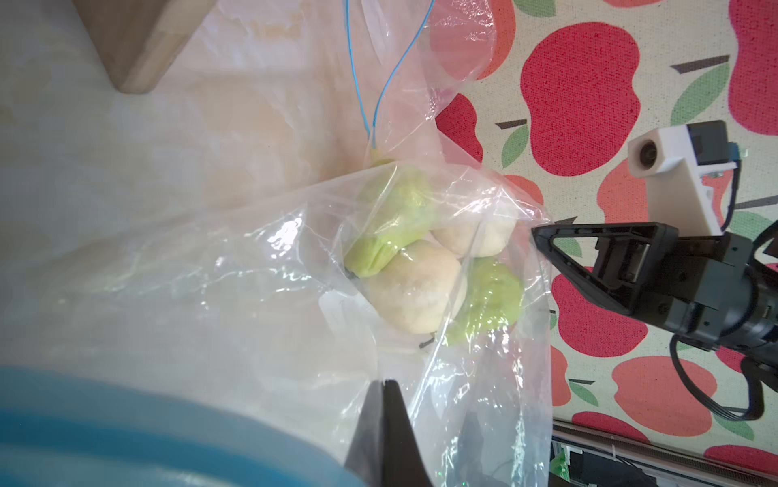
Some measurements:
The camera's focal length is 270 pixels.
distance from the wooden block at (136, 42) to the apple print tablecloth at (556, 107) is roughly 47 centimeters
